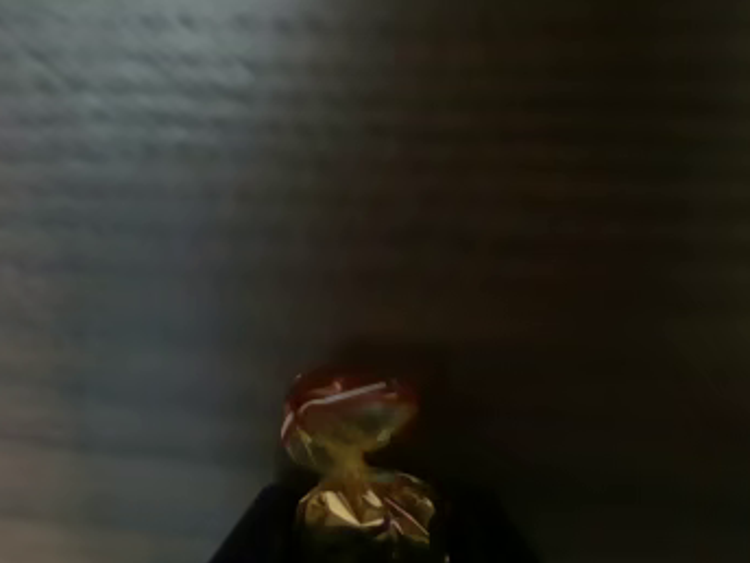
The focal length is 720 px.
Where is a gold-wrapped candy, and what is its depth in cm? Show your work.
Location: (367, 513)
Endpoints: (297, 524), (434, 498)
Size in the image = sqrt((434 - 297)**2 + (524 - 498)**2) = 139 px
Actual size ~ 1.6 cm
Depth = focal length * actual size / size in the image = 720 * 1.6 / 139 = 8.3 cm
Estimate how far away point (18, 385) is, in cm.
9.5
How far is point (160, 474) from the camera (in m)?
0.099
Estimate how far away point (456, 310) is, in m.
0.090
